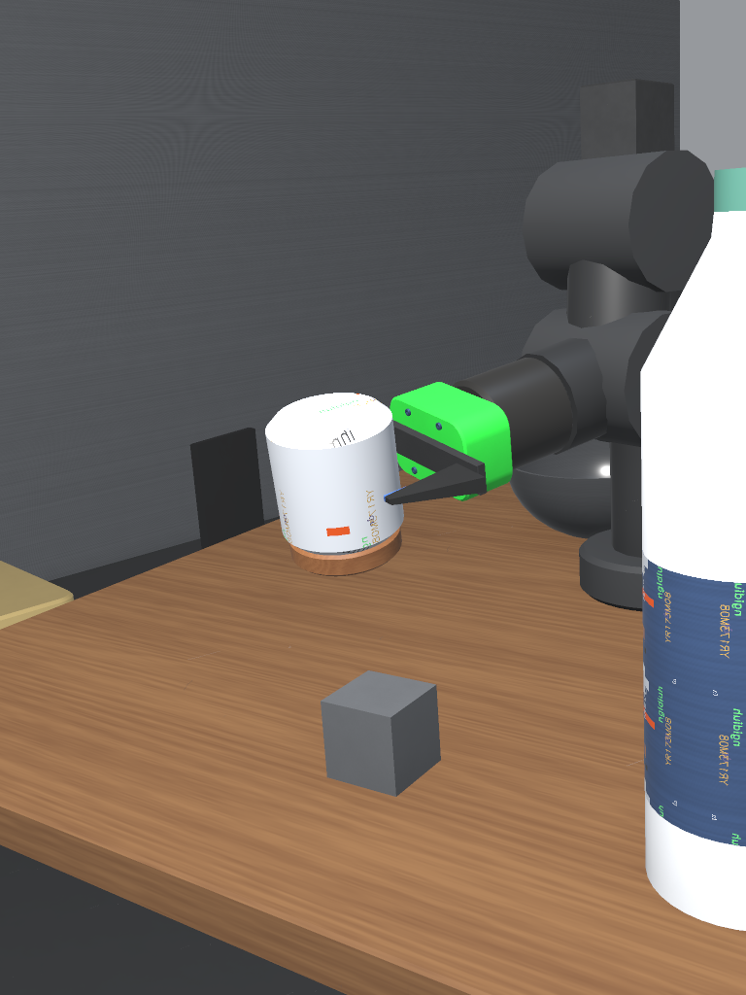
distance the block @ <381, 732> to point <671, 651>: 0.19 meters
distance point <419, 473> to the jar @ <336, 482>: 0.11 meters
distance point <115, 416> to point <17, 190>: 0.79 meters
